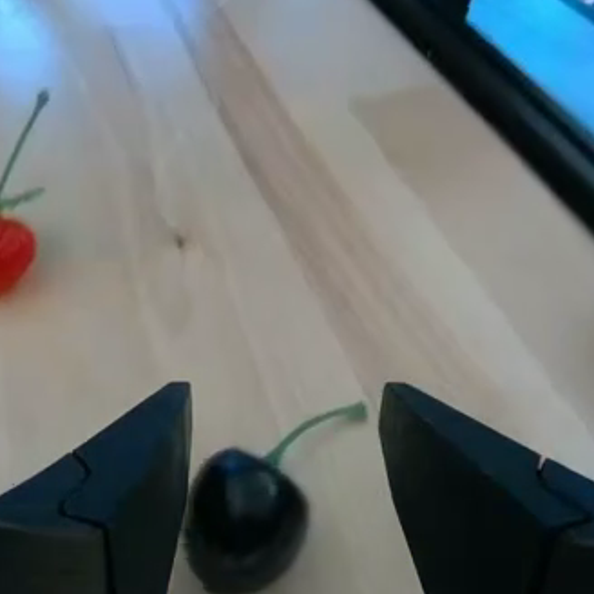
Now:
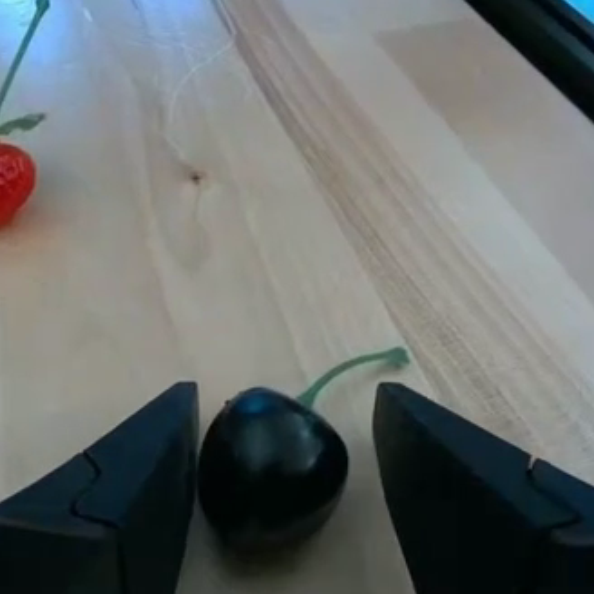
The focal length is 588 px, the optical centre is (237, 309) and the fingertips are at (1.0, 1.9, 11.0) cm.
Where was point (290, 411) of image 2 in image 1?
[259, 470]
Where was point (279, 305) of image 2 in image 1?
[255, 361]
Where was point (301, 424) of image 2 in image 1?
[269, 481]
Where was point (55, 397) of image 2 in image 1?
[54, 449]
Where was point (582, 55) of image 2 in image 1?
[533, 120]
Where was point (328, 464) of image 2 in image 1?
[292, 515]
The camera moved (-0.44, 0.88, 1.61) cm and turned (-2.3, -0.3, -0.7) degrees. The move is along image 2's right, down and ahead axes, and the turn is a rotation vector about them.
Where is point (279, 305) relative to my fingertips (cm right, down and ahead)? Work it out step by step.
Match in image 1: (255, 361)
Lens distortion: small
Corrected for the turn = (255, 361) rotated by (2.3, 0.3, 0.7) degrees = (258, 338)
Disparity in y = 338 - 305 = 33 px
Pixels from centre = 338 - 309 = 29 px
Depth = (focal length × move down - pixels from centre × move ahead) / disparity = (588 × 0.88 - 29 × 1.61) / 33 = (517.44 - 46.69) / 33 = 470.75 / 33 = 14.3 cm
Right of the camera = (x - centre x) × depth / focal length = (279 - 237) × 14.3 / 588 = 1.0 cm
Down from the camera = (y - centre y) × depth / focal length = (305 - 309) × 14.3 / 588 = -0.1 cm
From the fingertips = (right, down, depth) - fingertips = (1.0, -0.1, 14.3) - (1.0, 1.9, 11.0) = (0.0, -2.0, 3.3) cm
Between the fingers? no
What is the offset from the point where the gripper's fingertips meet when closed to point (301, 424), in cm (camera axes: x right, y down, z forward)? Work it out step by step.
Match in image 1: (269, 481)
Lens distortion: small
Corrected for the turn = (269, 481) rotated by (2.3, 0.3, 0.7) degrees = (270, 456)
Disparity in y = 456 - 424 = 32 px
Pixels from centre = 456 - 309 = 147 px
Depth = (focal length × move down - pixels from centre × move ahead) / disparity = (588 × 0.88 - 147 × 1.61) / 32 = (517.44 - 236.67) / 32 = 280.77 / 32 = 8.8 cm
Right of the camera = (x - centre x) × depth / focal length = (301 - 237) × 8.8 / 588 = 1.0 cm
Down from the camera = (y - centre y) × depth / focal length = (424 - 309) × 8.8 / 588 = 1.7 cm
From the fingertips = (right, down, depth) - fingertips = (1.0, 1.7, 8.8) - (1.0, 1.9, 11.0) = (0.0, -0.2, -2.2) cm
Between the fingers? yes
